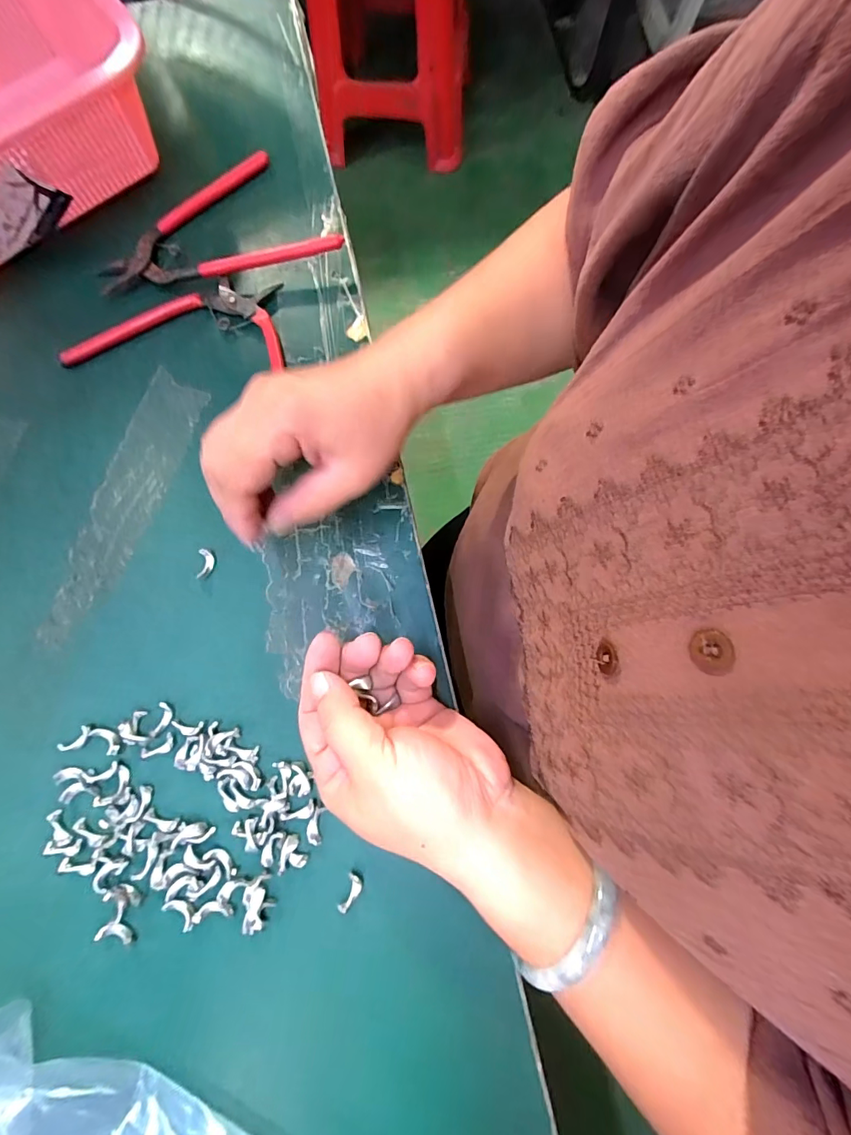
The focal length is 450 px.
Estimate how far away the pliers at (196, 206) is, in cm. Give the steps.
Edge pixels: (103, 290), (340, 234)
Physical size parallel to the image plane: about 17.0 cm
Size in the image = sqrt((340 - 103)^2 + (290 - 234)^2) = 244 px
Depth = focal length * physical size / size in the image = 450 * 17.0 / 244 = 31.4 cm
